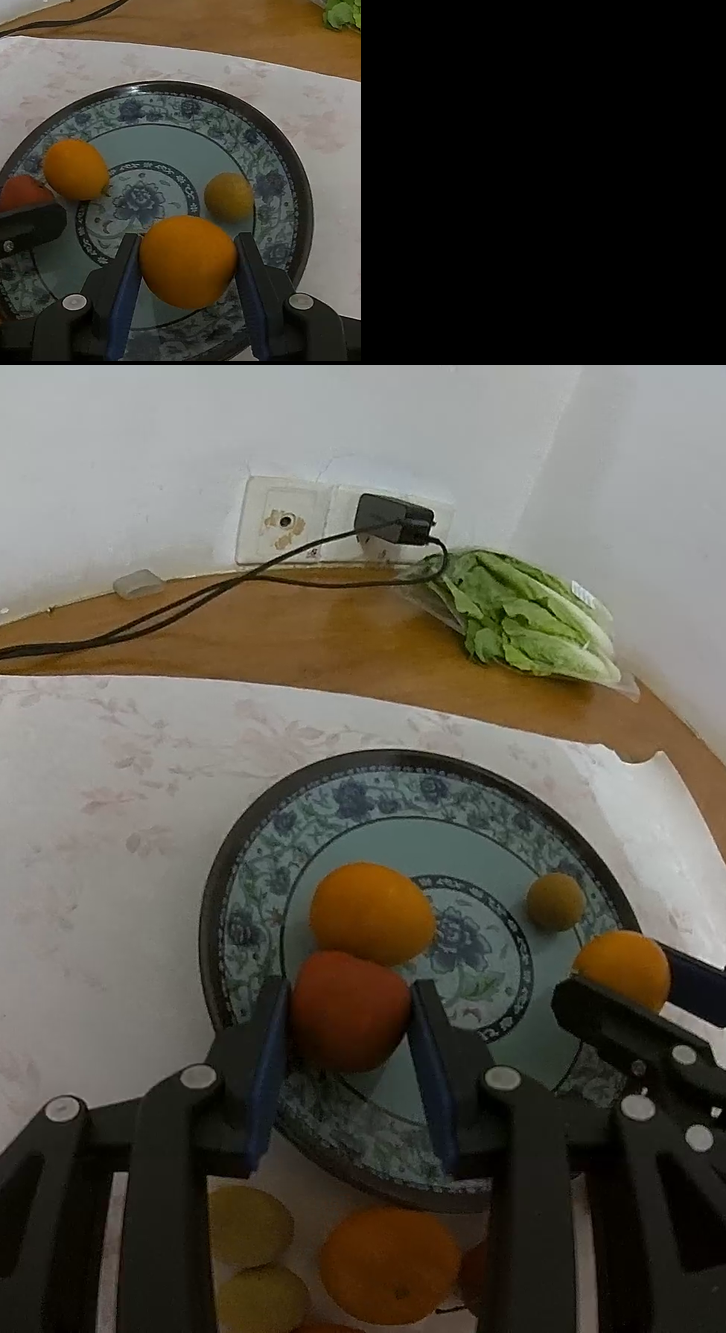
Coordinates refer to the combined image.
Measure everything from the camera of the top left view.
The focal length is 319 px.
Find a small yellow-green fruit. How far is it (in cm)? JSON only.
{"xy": [228, 197], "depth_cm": 14.7}
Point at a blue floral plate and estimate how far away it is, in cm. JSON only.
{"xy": [271, 134], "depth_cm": 17.3}
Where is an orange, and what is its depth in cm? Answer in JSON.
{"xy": [186, 260], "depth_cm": 10.1}
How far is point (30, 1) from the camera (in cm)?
37.4
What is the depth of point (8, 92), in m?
0.256
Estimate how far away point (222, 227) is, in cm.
15.6
